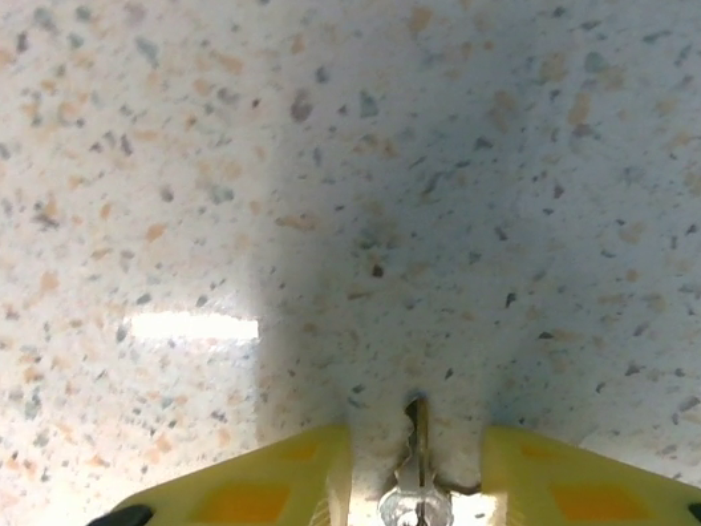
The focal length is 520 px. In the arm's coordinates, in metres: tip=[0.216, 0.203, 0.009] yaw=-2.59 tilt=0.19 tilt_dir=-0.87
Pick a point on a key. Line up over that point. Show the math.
Key: pixel (417, 465)
Where the gripper would land: (416, 448)
Error right in the image ≈ 0.000 m
Error up in the image ≈ -0.004 m
Image right, in the arm's axes = (cos(yaw), sin(yaw)) = (cos(-2.59), sin(-2.59)) = (-0.852, -0.524)
Image up, in the arm's axes = (-sin(yaw), cos(yaw)) = (0.524, -0.852)
Move = error right × image right + error up × image up = 0.000 × (-0.852, -0.524) + (-0.004) × (0.524, -0.852) = (-0.002, 0.003) m
Target = tip + move = (0.216, 0.203) + (-0.002, 0.003) = (0.214, 0.206) m
Distance to move = √((-0.002)² + 0.003²) = 0.004 m
Lined up already (within 0.02 m)? 0.004 < 0.02, so yes
